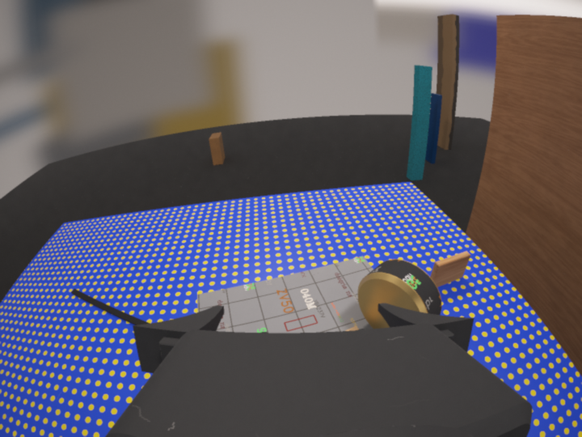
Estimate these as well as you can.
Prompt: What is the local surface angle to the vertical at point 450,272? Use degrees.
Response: 0

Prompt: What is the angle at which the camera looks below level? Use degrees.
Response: 31

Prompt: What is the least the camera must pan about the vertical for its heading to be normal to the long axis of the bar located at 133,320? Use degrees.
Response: 16

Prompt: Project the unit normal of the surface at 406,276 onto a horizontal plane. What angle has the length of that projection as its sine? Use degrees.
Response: 4

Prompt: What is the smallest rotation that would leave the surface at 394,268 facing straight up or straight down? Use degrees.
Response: 17

